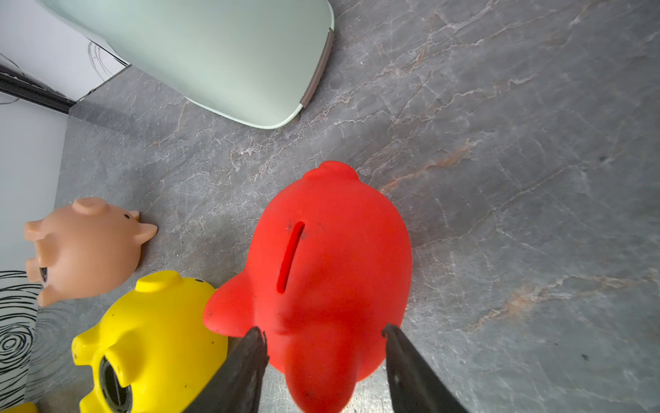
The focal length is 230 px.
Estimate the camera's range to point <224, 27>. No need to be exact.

Around 15 cm

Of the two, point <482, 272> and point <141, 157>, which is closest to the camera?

Point <482, 272>

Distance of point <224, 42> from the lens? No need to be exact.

Around 15 cm

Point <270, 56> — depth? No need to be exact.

Around 18 cm

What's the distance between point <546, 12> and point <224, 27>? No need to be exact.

Around 22 cm

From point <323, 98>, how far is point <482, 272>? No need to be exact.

Around 20 cm

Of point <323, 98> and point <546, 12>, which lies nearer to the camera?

Point <546, 12>

